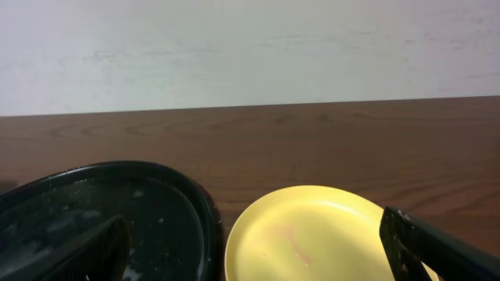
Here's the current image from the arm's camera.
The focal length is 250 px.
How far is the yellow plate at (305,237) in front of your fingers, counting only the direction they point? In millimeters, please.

About 137 millimetres along the axis.

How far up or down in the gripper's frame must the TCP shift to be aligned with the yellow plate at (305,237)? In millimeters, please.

It's 143 millimetres down in the gripper's frame.

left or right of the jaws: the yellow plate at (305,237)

right

